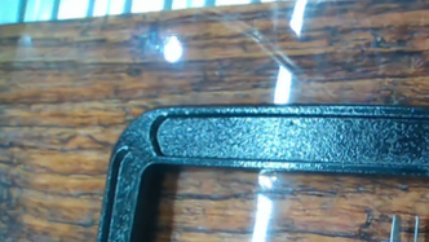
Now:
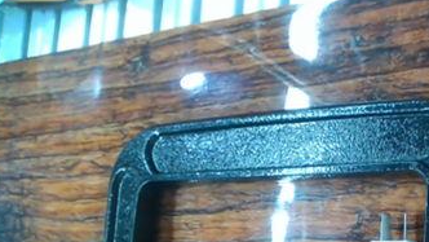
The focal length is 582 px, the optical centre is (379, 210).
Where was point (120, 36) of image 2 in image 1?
[128, 11]
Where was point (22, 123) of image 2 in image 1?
[15, 90]
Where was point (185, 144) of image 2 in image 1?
[193, 128]
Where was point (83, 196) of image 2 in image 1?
[78, 171]
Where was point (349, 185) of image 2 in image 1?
[360, 184]
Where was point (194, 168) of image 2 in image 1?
[201, 154]
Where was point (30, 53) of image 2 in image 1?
[27, 18]
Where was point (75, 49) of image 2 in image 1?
[78, 19]
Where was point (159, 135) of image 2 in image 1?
[166, 116]
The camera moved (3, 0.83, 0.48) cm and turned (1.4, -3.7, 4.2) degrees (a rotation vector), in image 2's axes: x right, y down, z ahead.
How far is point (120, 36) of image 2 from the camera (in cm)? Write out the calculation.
In image 1: (128, 11)
Lens distortion: small
Corrected for the turn = (128, 11) rotated by (-1.4, 3.7, -4.2) degrees = (160, 49)
Parallax in x = 160 - 120 = 40 px
Pixels from centre = 160 - 379 = -219 px
Depth = (focal length * move right - pixels from centre * move ahead) / parallax = (582 * 3 - (-219) * 0.48) / 40 = (1746 - (-105.12)) / 40 = 1851.12 / 40 = 46.3 cm
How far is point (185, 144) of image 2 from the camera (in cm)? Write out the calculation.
In image 1: (193, 128)
Lens distortion: small
Corrected for the turn = (193, 128) rotated by (-1.4, 3.7, -4.2) degrees = (229, 156)
Parallax in x = 229 - 185 = 44 px
Pixels from centre = 229 - 379 = -150 px
Depth = (focal length * move right - pixels from centre * move ahead) / parallax = (582 * 3 - (-150) * 0.48) / 44 = (1746 - (-72)) / 44 = 1818 / 44 = 41.3 cm
